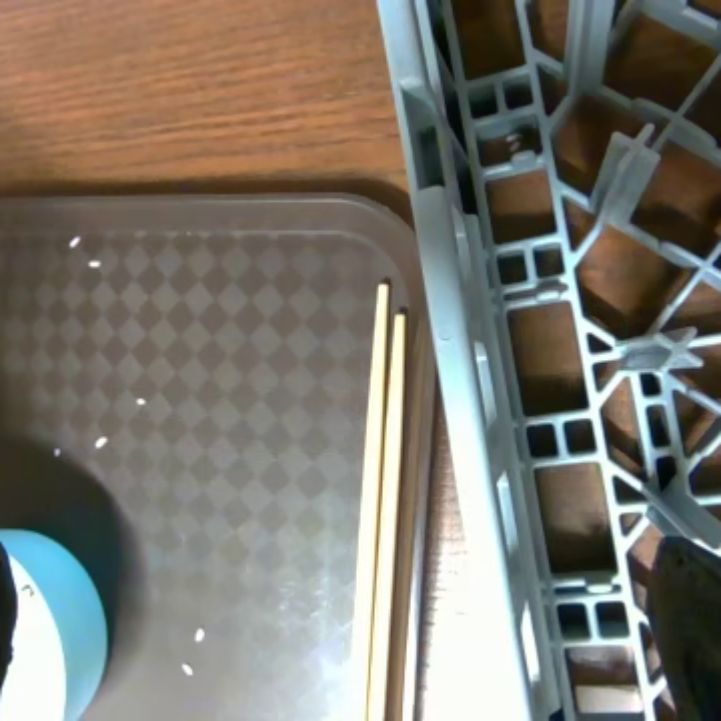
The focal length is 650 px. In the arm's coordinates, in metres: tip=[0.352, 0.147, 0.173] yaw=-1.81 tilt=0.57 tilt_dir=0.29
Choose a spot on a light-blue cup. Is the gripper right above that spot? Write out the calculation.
Light-blue cup: pixel (59, 631)
Going straight down, the gripper lands at: (473, 466)
Error right in the image: about -0.177 m
Error up in the image: about -0.077 m
Image right, in the arm's axes = (cos(yaw), sin(yaw)) = (cos(-1.81), sin(-1.81)) = (-0.237, -0.972)
Image up, in the arm's axes = (-sin(yaw), cos(yaw)) = (0.972, -0.237)
Move = error right * image right + error up * image up = -0.177 * (-0.237, -0.972) + (-0.077) * (0.972, -0.237) = (-0.033, 0.190) m
Target = tip + move = (0.352, 0.147) + (-0.033, 0.190) = (0.319, 0.337) m
Distance to move = sqrt((-0.033)^2 + 0.190^2) = 0.193 m
Lined up (within 0.02 m)? 0.193 >= 0.02, so no
